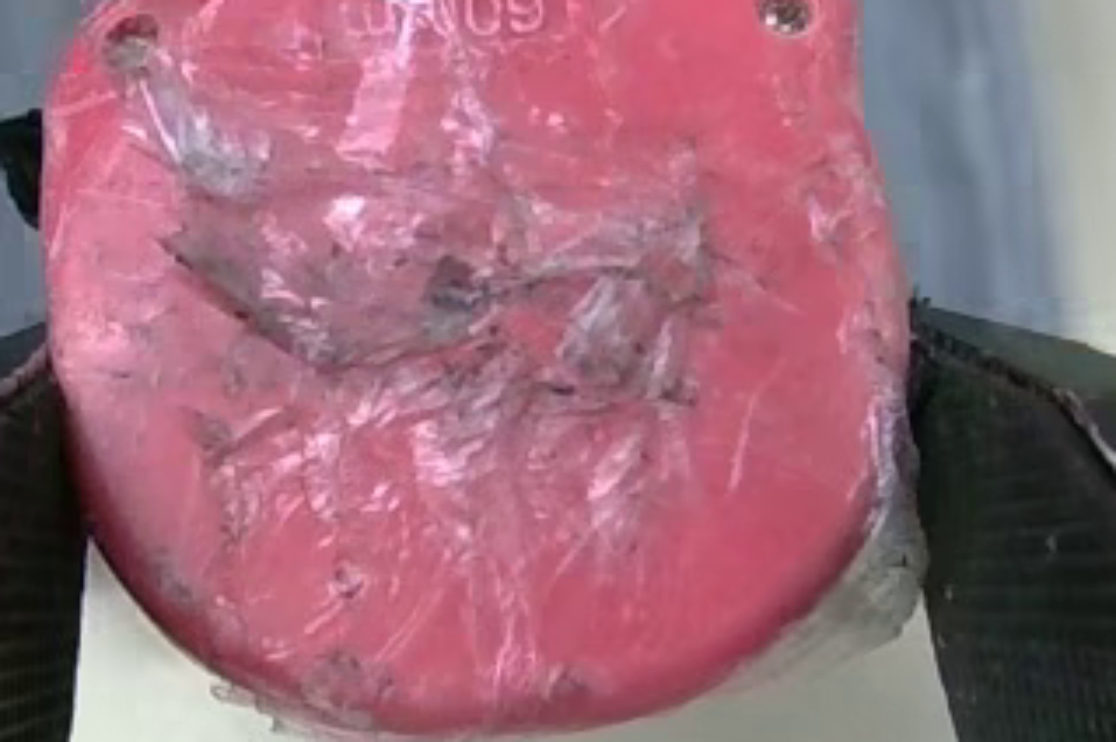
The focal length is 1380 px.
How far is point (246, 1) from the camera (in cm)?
9.5
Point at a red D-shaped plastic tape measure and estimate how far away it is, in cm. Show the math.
Location: (481, 292)
Endpoints: (62, 371), (896, 271)
Apparent span = √((896 - 62)² + (371 - 271)²) = 840 px
Actual span ≈ 5.5 cm
Distance from the camera = focal length · actual span / apparent span = 1380 · 5.5 / 840 = 9.0 cm
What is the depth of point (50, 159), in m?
0.097
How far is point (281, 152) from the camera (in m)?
0.093
